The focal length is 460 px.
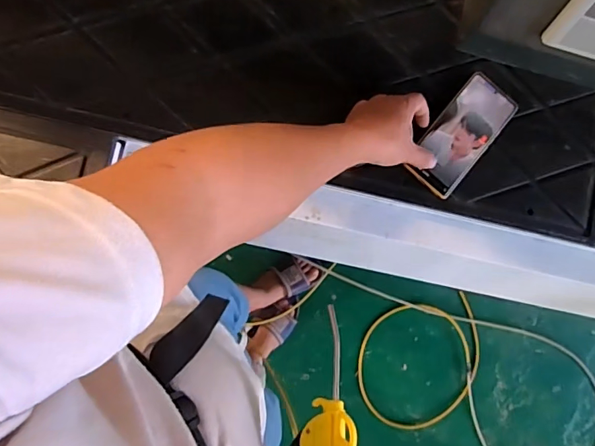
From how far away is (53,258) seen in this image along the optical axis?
7.05 inches

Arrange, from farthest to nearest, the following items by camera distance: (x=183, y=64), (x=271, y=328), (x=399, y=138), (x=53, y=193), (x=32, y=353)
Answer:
(x=271, y=328)
(x=183, y=64)
(x=399, y=138)
(x=53, y=193)
(x=32, y=353)

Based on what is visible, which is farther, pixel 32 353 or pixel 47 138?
pixel 47 138

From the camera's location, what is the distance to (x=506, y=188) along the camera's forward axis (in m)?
0.613

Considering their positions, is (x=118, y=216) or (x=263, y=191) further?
(x=263, y=191)

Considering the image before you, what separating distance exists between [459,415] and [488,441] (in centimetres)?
12.8

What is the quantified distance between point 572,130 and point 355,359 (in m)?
1.001

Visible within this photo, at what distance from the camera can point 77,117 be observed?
566 millimetres

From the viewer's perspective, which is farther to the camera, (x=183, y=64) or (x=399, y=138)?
(x=183, y=64)

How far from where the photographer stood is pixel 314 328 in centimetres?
143.5

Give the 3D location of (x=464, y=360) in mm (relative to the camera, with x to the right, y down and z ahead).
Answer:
(532, 435, 1458)

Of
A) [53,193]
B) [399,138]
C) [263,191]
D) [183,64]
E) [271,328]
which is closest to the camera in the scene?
[53,193]

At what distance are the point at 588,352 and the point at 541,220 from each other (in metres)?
1.195

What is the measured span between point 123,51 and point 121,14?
46 millimetres

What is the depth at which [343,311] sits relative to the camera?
4.723 feet

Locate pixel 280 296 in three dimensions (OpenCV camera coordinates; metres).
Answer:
(-0.046, 0.215, 1.365)

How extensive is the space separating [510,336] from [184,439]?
1406 millimetres

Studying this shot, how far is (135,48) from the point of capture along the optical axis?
57.3 centimetres

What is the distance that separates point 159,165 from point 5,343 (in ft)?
0.433

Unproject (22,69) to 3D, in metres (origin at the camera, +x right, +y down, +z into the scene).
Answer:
(-0.327, -0.184, 0.558)

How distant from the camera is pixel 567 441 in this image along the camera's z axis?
59.31 inches

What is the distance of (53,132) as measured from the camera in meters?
0.565

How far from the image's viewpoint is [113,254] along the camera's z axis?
0.202 m
